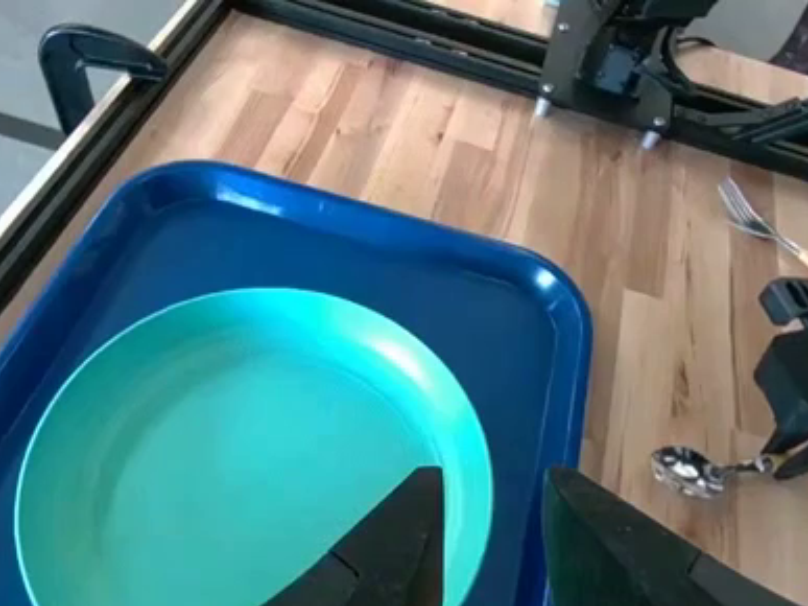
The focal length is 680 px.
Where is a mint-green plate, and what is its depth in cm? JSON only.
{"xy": [247, 418], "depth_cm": 41.9}
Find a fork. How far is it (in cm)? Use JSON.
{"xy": [748, 220], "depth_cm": 61.0}
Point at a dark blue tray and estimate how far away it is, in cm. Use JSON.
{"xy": [205, 228], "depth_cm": 50.3}
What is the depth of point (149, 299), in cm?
46.2
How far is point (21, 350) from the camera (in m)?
0.404
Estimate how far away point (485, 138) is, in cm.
61.3
